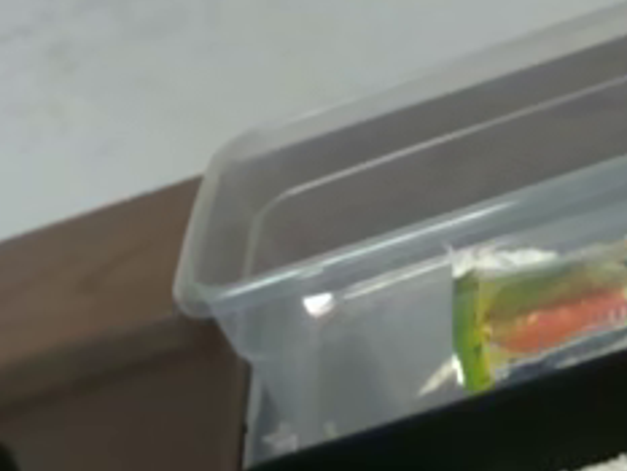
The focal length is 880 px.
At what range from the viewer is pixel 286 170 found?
1.351ft

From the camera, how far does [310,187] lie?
0.415 m

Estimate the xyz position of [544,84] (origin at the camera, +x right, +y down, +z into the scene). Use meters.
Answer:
(0.109, -0.071, 0.396)

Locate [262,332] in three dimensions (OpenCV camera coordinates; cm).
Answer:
(-1.6, 3.3, 30.8)

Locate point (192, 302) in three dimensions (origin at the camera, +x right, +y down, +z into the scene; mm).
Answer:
(-39, 22, 300)

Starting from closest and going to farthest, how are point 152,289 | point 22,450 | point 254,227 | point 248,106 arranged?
point 254,227
point 22,450
point 152,289
point 248,106

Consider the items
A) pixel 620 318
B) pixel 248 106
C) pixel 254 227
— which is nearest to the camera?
pixel 620 318

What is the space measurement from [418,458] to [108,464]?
0.166 meters

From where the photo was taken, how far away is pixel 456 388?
337 millimetres

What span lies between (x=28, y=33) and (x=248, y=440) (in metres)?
0.347

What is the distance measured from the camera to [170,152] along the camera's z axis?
638mm

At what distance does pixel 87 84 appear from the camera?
2.013 feet

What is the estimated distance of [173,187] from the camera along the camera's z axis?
2.142ft

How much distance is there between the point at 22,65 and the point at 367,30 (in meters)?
0.230

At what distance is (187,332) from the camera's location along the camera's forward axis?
18.70 inches

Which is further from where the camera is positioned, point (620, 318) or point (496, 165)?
point (496, 165)

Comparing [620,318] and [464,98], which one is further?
[464,98]

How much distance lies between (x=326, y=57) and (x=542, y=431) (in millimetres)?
356

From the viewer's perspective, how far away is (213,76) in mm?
605

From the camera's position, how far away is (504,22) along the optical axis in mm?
574

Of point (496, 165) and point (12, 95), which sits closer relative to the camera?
point (496, 165)

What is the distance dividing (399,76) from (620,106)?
22.0 centimetres

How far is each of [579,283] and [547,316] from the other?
1.7 cm
